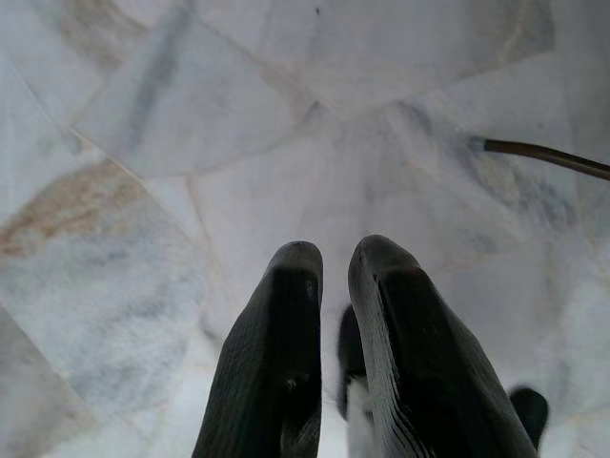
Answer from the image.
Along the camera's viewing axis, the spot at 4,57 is 766 millimeters out.
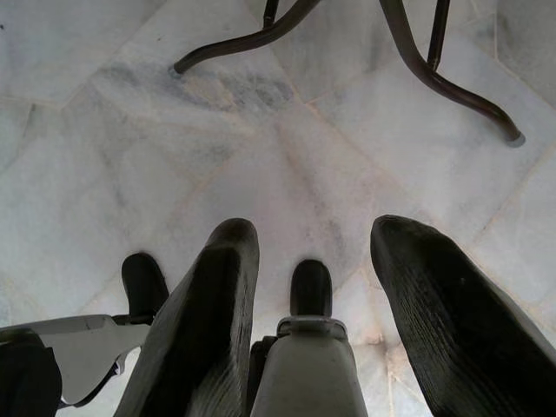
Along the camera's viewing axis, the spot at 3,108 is 709 millimeters out.
